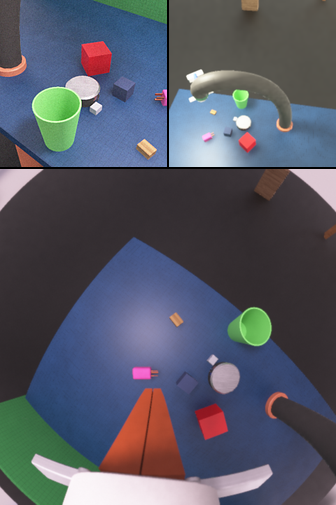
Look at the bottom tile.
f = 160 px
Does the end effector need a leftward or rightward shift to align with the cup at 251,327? right
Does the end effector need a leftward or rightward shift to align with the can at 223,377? right
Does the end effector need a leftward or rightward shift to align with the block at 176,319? right
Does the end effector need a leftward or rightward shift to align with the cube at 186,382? right
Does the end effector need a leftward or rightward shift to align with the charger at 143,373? left
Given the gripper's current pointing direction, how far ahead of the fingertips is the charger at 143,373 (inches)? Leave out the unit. 10.0
